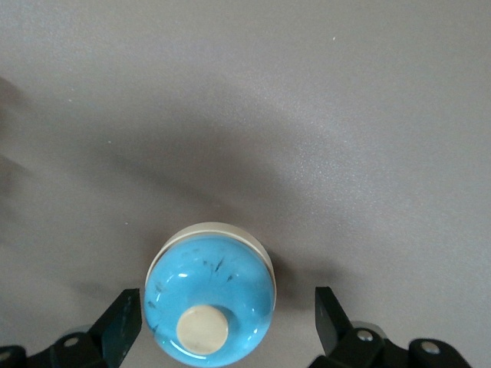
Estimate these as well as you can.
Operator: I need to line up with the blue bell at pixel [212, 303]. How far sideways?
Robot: From here, 0.3 cm left.
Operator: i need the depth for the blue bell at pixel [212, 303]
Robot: 11.5 cm from the camera.
